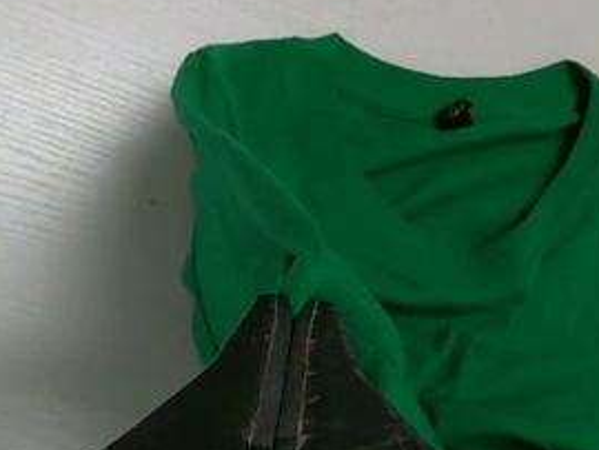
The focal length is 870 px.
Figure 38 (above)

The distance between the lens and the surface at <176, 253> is 13.8 inches.
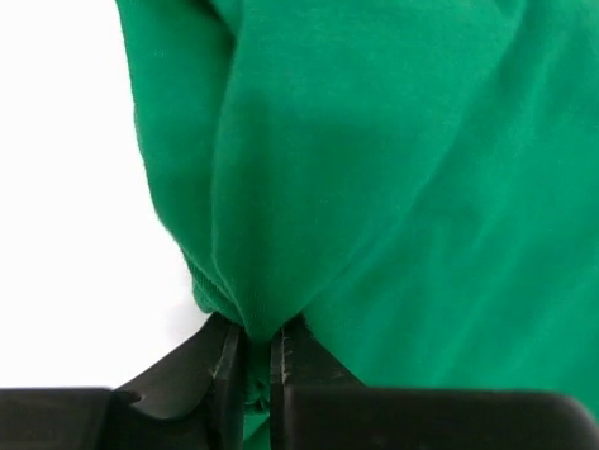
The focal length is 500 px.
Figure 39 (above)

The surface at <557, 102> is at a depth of 6.6 inches.
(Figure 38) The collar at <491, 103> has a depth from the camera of 16.1 inches.
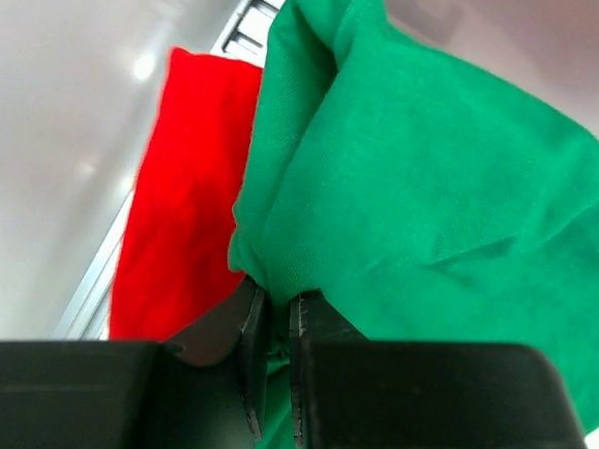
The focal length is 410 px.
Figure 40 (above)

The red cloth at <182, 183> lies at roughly 7.0 inches from the camera.
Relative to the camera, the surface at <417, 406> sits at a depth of 1.2 inches.
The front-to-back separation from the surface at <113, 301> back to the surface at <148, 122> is 5.3 inches.
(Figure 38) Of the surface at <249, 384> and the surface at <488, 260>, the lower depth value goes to the surface at <249, 384>.
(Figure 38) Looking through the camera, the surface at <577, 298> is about 15.8 inches away.
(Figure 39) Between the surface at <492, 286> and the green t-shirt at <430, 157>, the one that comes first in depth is the green t-shirt at <430, 157>.
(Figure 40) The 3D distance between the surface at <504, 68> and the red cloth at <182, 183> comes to 10.0 inches.
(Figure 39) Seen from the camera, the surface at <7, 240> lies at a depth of 8.4 inches.
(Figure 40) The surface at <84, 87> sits 10.7 inches from the camera.
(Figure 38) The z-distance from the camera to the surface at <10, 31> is 13.4 inches.
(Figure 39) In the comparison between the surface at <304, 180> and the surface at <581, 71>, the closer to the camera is the surface at <304, 180>.
